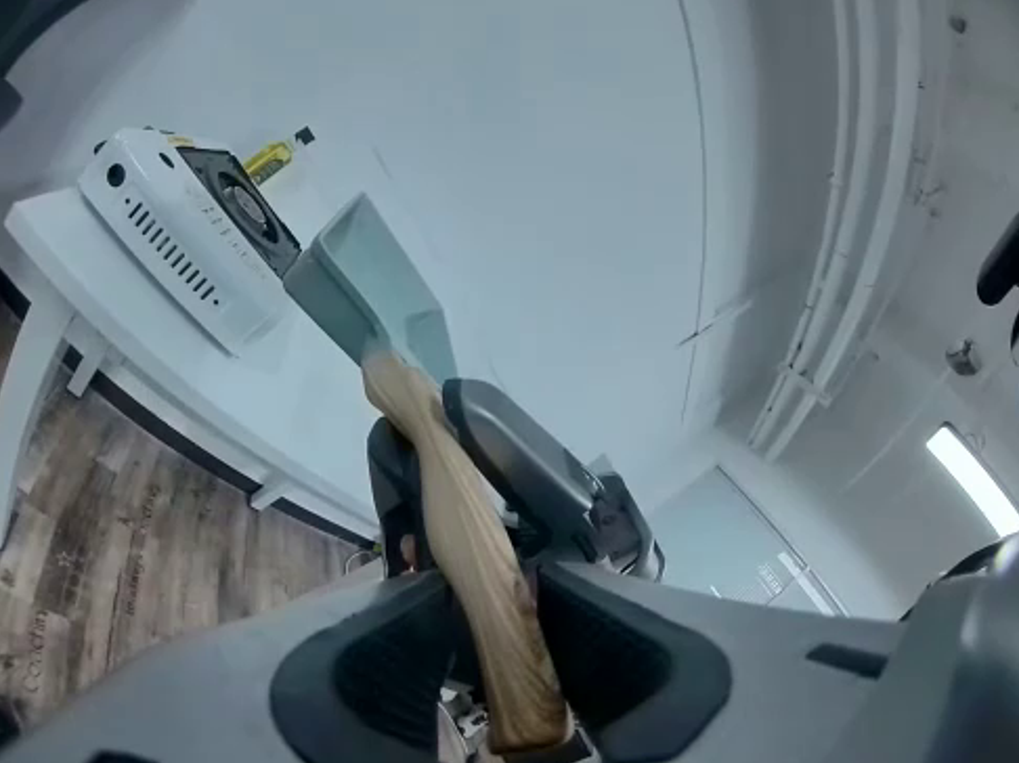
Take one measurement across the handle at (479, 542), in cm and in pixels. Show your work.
Real size ≈ 2.3 cm
Edge pixels: (434, 559), (505, 534)
Size in pixels = √((505 − 434)² + (559 − 534)²) = 75 px
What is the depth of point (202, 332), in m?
0.276
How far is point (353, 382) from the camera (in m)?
0.664
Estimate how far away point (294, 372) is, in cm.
44.2
